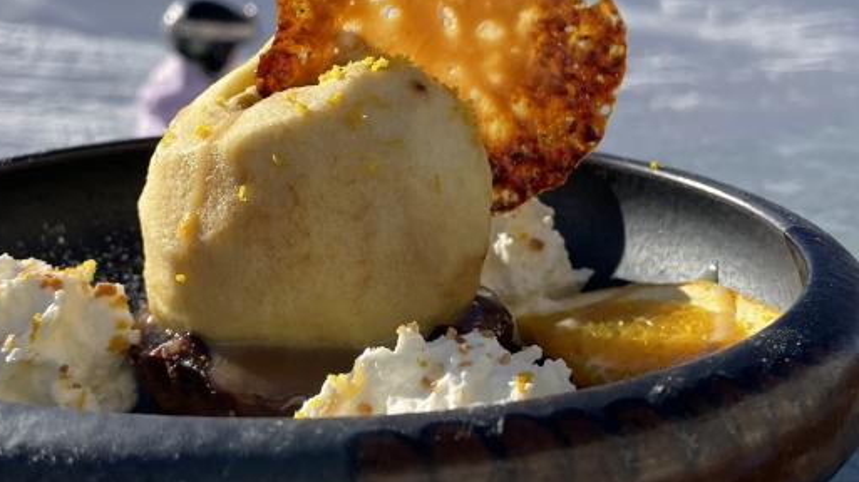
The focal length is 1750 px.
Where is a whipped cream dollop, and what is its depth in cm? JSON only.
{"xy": [437, 377], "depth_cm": 27.2}
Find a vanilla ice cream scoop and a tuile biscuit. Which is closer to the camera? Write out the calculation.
Vanilla ice cream scoop: pixel (315, 211), depth: about 29.8 cm
Tuile biscuit: pixel (464, 9), depth: about 33.1 cm
Comparison: 29.8 < 33.1
Closer to the camera: vanilla ice cream scoop
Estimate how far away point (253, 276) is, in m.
0.299
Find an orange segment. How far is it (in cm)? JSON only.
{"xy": [640, 327], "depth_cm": 31.1}
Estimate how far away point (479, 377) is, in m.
0.270
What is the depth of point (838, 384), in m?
0.256
